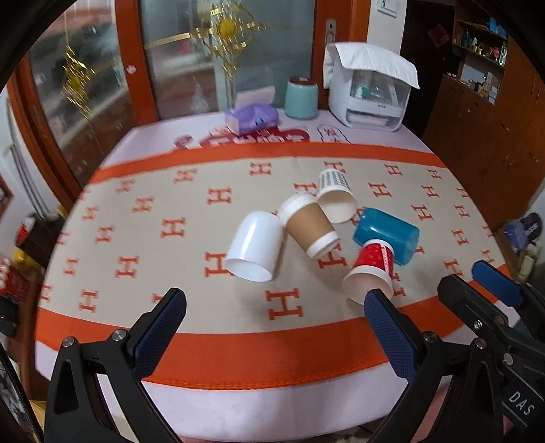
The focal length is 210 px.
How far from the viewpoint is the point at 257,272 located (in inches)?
11.82

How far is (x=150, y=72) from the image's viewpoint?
1.767 feet

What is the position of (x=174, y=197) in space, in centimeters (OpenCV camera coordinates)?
(-20.3, -5.2, 40.7)

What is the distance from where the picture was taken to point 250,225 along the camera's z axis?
0.296 m

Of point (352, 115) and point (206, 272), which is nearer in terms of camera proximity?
point (206, 272)

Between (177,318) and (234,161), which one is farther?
(234,161)

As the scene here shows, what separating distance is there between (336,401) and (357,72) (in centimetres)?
75.2

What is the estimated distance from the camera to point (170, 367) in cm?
20.8

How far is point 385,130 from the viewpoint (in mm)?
637

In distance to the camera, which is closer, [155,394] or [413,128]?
[155,394]

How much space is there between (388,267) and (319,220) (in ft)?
0.381

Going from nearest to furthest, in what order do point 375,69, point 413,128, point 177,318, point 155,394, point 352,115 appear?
point 177,318 → point 155,394 → point 375,69 → point 352,115 → point 413,128

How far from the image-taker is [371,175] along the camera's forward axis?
0.463 m

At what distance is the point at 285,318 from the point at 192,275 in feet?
0.499

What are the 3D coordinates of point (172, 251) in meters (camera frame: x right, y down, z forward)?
(-0.167, 0.049, 0.325)

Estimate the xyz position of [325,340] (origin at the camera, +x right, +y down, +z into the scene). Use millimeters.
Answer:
(70, 156, 243)

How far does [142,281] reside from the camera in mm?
286

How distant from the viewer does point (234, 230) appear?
1.166 feet

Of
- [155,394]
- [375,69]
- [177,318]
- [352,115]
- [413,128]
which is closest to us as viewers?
[177,318]

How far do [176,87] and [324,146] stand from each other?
1.924 ft

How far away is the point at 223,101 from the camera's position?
27.73 inches

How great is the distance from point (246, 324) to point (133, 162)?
545 mm

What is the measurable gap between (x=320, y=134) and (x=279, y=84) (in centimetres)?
29.9
